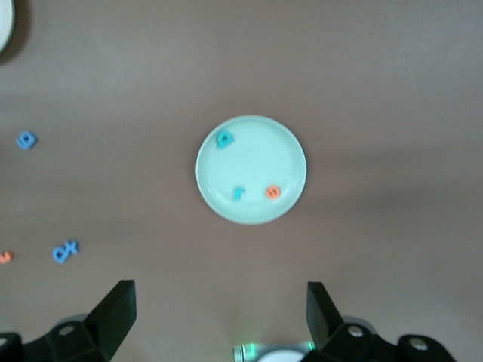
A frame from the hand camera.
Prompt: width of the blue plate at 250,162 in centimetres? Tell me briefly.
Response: Approximately 19.8 centimetres.

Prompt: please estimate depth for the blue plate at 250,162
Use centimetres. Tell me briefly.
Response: Close to 54.2 centimetres.

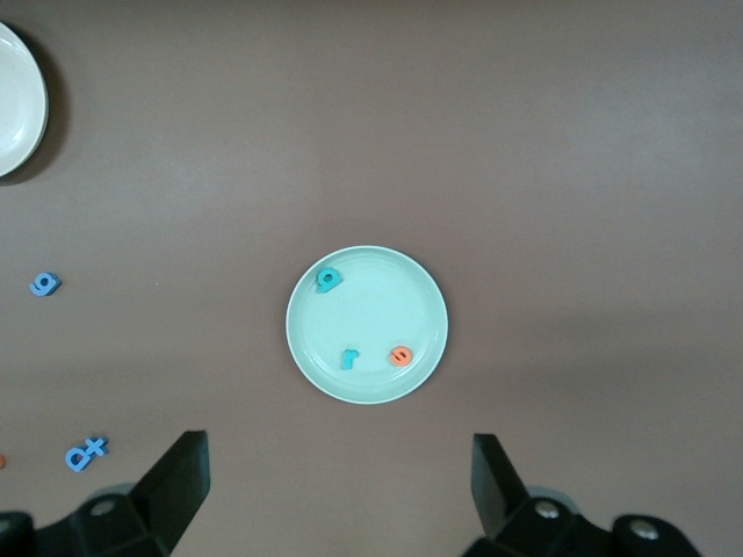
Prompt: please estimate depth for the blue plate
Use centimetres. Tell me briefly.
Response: Close to 56.9 centimetres.

